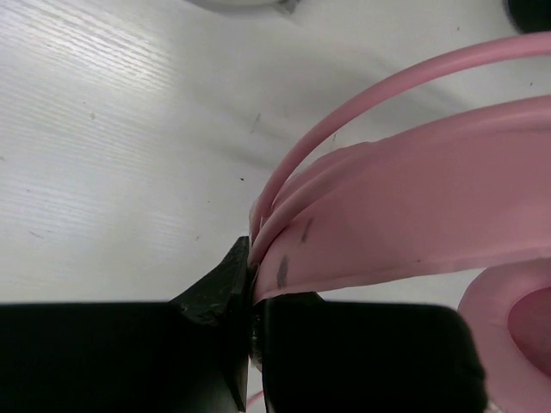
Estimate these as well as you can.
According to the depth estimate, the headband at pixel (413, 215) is 3 inches from the camera.
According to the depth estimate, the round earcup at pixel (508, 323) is 7 inches from the camera.
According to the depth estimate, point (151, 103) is 9 inches from the camera.
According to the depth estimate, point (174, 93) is 9 inches from the camera.
